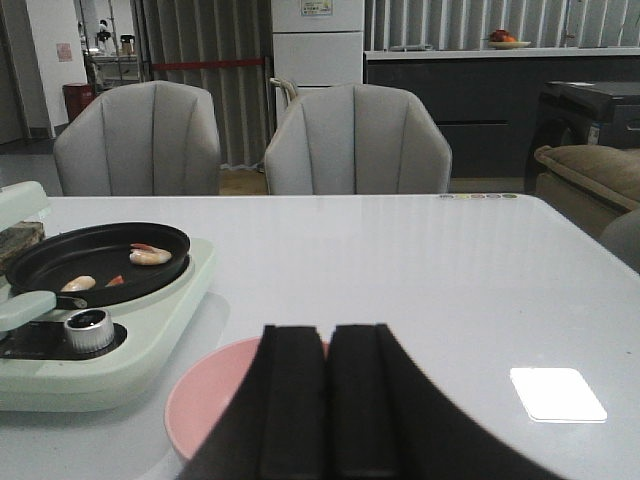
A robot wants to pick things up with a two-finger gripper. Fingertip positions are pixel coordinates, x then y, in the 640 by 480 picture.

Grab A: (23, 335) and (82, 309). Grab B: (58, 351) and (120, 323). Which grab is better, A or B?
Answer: B

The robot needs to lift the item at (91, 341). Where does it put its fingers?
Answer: [[50, 346], [129, 327]]

